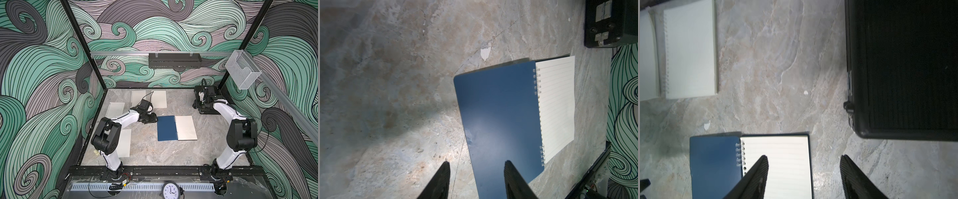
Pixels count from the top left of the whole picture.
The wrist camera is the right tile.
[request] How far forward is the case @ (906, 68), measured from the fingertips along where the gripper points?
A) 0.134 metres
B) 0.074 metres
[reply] B)
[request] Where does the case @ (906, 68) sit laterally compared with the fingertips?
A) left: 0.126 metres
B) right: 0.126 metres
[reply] B)
